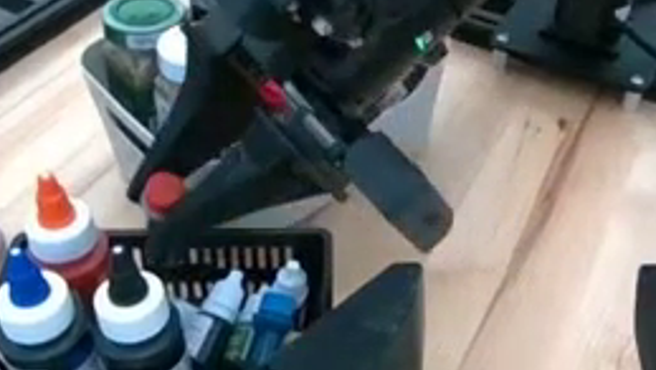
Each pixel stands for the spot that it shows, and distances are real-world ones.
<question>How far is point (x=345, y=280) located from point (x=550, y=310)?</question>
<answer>119 millimetres.</answer>
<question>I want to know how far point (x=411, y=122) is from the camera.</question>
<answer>528 millimetres.</answer>
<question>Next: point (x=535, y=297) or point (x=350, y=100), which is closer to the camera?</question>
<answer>Point (x=350, y=100).</answer>
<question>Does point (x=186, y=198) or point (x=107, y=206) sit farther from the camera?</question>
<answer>Point (x=107, y=206).</answer>
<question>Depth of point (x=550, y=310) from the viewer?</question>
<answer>458 millimetres.</answer>
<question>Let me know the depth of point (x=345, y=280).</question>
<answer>478 millimetres.</answer>
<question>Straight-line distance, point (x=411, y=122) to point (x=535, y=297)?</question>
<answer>139 millimetres.</answer>
